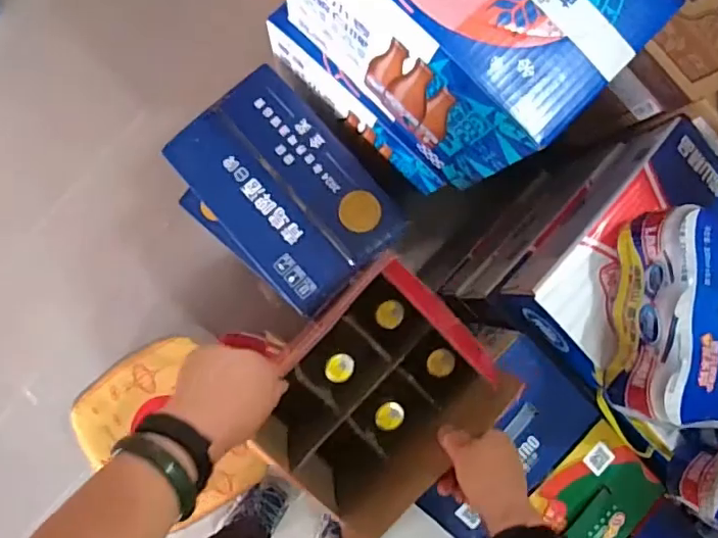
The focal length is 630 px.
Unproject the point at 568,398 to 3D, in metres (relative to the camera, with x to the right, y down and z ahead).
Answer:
(0.234, 0.143, 0.663)

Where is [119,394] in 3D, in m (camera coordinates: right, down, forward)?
(-0.371, 0.193, 0.914)

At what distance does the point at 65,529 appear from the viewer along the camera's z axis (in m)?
0.311

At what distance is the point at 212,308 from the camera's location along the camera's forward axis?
1.171 meters

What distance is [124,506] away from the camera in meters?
0.346

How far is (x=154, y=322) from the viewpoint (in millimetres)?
1175

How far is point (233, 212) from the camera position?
2.537 ft

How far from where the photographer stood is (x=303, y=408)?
78.4 centimetres

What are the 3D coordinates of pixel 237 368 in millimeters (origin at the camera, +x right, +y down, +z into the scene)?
(-101, 82, 509)

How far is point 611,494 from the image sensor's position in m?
0.664

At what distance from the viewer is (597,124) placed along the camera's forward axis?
825 mm

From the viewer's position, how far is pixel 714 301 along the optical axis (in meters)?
0.483
